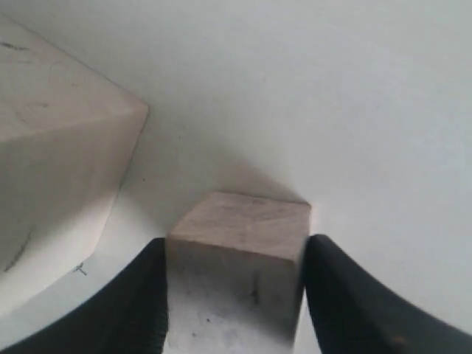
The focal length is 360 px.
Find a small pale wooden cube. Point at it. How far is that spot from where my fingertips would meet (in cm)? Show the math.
Where the fingertips would meet: pixel (239, 265), depth ≈ 12.0 cm
Small pale wooden cube: pixel (234, 250), depth ≈ 9.8 cm
Forward = object depth - fingertip depth = 9.8 - 12.0 = -2.2 cm
Right of the fingertips ≈ -0.2 cm
Down from the fingertips ≈ -1.0 cm
Straight-line distance = √(forward² + right² + down²) = √((-2.2)² + (-0.2)² + (-1.0)²) = 2.4 cm
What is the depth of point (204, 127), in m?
0.14
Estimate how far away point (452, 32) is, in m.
0.10
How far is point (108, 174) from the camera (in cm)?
14.1
